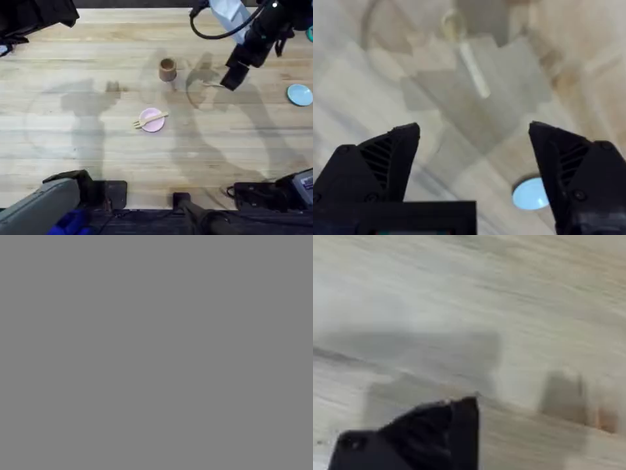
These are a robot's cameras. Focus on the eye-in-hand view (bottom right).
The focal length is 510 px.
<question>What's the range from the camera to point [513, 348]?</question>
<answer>45.3 centimetres</answer>
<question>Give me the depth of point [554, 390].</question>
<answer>45.6 centimetres</answer>
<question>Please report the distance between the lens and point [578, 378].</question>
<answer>46.0 centimetres</answer>
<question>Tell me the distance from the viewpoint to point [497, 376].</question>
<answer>44.9 centimetres</answer>
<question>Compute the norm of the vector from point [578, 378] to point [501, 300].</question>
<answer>10.0 centimetres</answer>
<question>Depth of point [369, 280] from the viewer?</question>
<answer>43.9 centimetres</answer>
